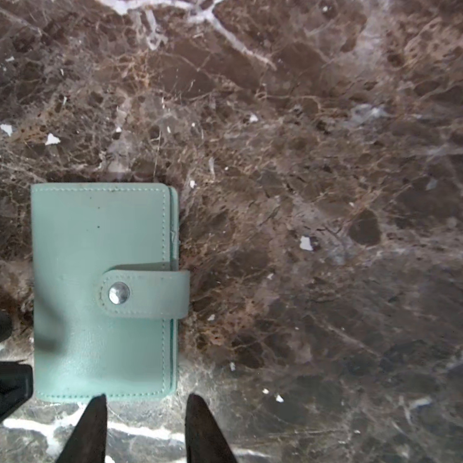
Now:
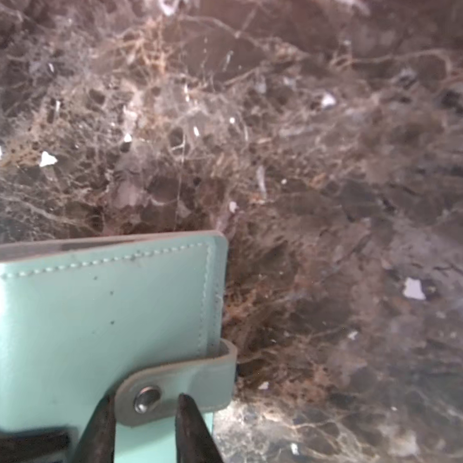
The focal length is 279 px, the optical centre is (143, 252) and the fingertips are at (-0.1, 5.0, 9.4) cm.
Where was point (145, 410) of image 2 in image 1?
[120, 303]
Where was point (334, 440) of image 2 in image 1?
[259, 356]
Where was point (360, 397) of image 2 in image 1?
[275, 321]
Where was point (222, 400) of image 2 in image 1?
[176, 309]
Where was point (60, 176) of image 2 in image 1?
[62, 153]
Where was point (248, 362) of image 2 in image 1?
[200, 299]
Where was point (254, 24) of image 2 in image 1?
[209, 65]
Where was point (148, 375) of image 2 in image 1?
[123, 274]
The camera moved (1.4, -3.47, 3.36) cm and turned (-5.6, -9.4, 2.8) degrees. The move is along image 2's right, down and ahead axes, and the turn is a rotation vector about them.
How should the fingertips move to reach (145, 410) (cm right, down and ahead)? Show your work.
Match in image 1: (120, 303)
Lens distortion: small
Corrected for the turn = (120, 303) rotated by (5.6, 9.4, -2.8) degrees = (168, 275)
Shift in y = 275 − 410 = -135 px
Pixels from centre = 275 − 252 = 23 px
Depth = (focal length × move down − pixels from centre × move ahead) / shift = (279 × (-3.47) − 23 × 3.36) / (-135) = (-968.13 − 77.28) / (-135) = -1045.41 / (-135) = 7.7 cm
Right of the camera ≈ 0.0 cm
Down from the camera ≈ 4.1 cm
Offset = (right, down, depth) − fingertips = (0.0, 4.1, 7.7) − (-0.1, 5.0, 9.4) = (0.1, -0.9, -1.7) cm
Between the fingers? maybe
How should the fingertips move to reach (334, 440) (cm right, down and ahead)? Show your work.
Match in image 1: (259, 356)
Lens distortion: small
Corrected for the turn = (259, 356) rotated by (5.6, 9.4, -2.8) degrees = (317, 326)
Shift in y = 326 − 440 = -114 px
Pixels from centre = 326 − 252 = 74 px
Depth = (focal length × move down − pixels from centre × move ahead) / shift = (279 × (-3.47) − 74 × 3.36) / (-114) = (-968.13 − 248.64) / (-114) = -1216.77 / (-114) = 10.7 cm
Right of the camera ≈ 7.4 cm
Down from the camera ≈ 6.8 cm
Offset = (right, down, depth) − fingertips = (7.4, 6.8, 10.7) − (-0.1, 5.0, 9.4) = (7.5, 1.8, 1.3) cm
Between the fingers? no
